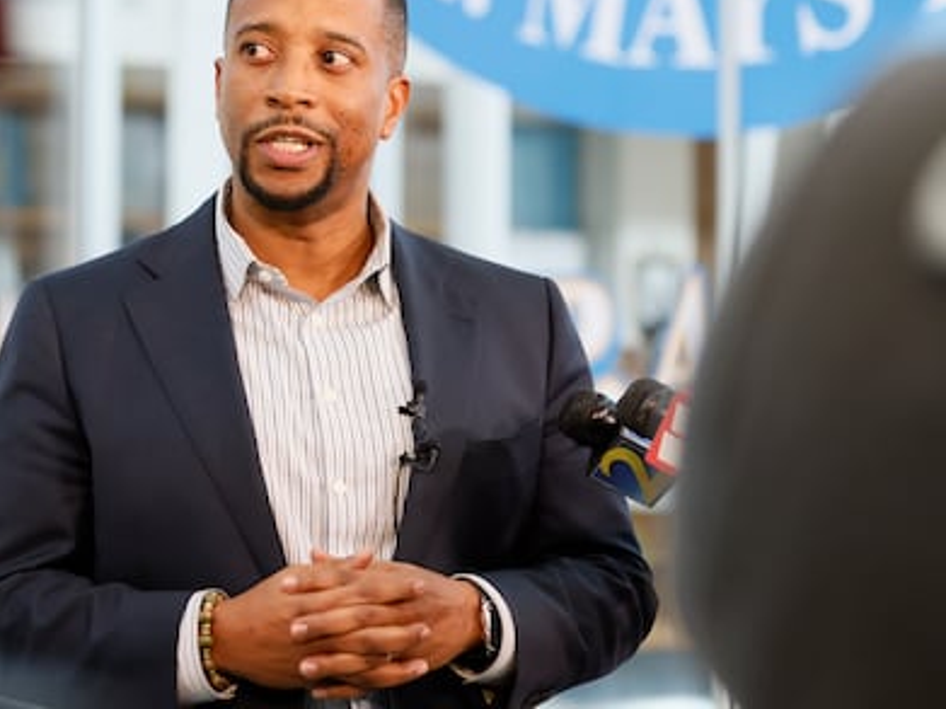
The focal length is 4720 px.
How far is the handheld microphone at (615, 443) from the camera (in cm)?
384.0
